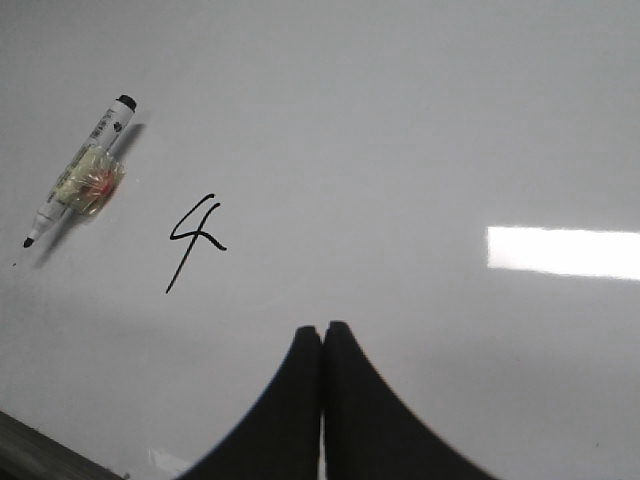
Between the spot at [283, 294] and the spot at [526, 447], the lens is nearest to the spot at [526, 447].
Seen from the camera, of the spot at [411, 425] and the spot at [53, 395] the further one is the spot at [53, 395].
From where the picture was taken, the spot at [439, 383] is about 21.3 cm away.
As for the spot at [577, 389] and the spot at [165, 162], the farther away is the spot at [165, 162].
